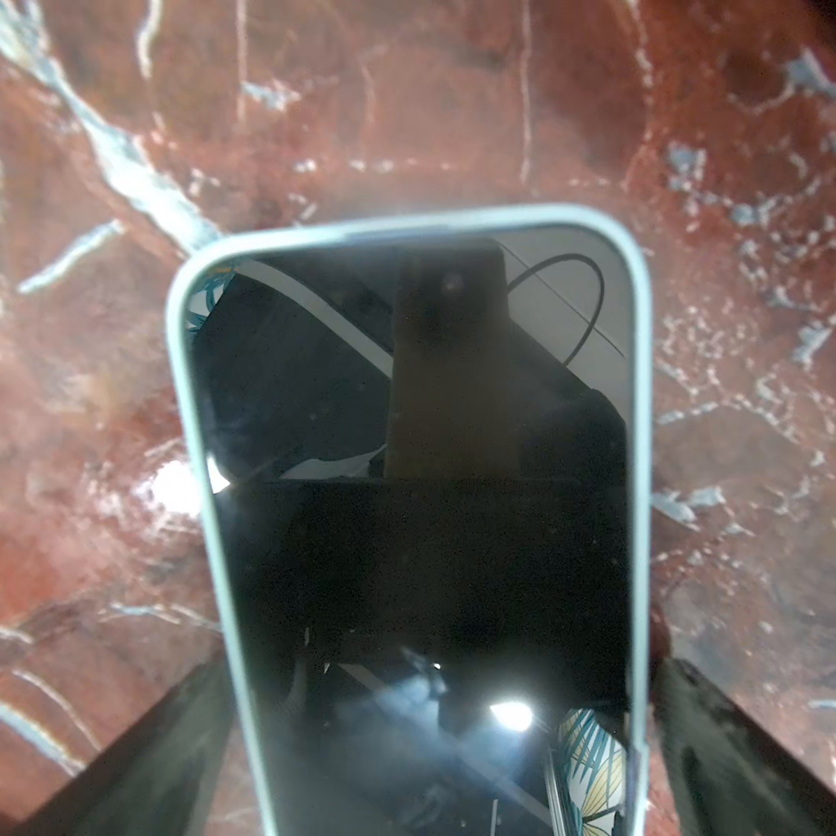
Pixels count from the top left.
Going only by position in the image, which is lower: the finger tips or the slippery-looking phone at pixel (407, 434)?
the finger tips

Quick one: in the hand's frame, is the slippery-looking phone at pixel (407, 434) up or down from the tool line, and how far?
up 46mm

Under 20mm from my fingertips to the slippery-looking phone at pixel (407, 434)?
no

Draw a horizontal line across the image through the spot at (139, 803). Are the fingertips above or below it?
above

